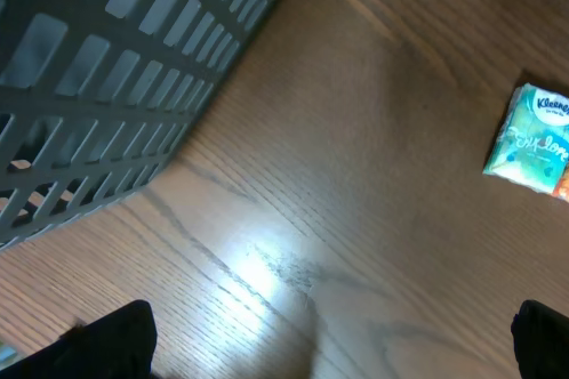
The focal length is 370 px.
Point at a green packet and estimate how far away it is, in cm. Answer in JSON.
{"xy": [531, 153], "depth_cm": 28.4}
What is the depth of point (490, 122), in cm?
31.2
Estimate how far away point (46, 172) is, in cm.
16.8
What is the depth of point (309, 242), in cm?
33.2
